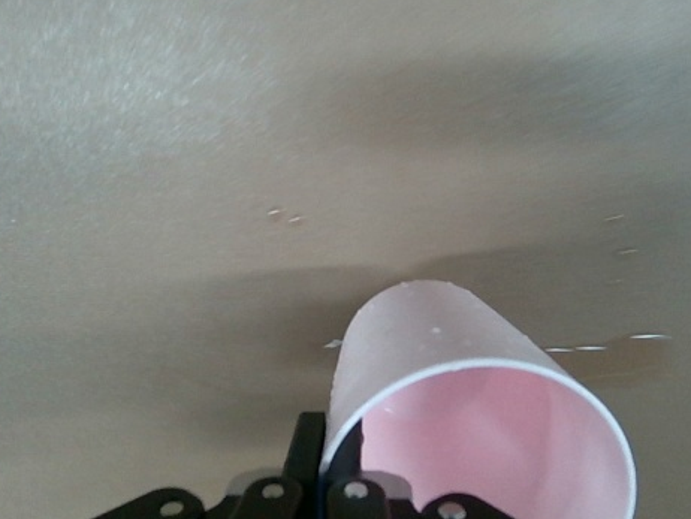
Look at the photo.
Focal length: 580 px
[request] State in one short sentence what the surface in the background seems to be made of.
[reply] It seems to be made of brushed metal, probably stainless steel.
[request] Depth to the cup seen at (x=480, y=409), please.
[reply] Close to 21.5 centimetres.
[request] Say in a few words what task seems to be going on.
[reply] Picking up or moving a cup
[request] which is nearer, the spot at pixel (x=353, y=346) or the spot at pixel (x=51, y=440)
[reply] Looks like the spot at pixel (x=353, y=346).
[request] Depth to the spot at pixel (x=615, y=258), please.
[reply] Approximately 23.6 centimetres.
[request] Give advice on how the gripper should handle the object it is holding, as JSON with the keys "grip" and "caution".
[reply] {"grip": "Pinch the wall near the rim firmly but gently", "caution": "The surface looks wet, so watch for slipping and avoid squeezing hard enough to bend the wall"}
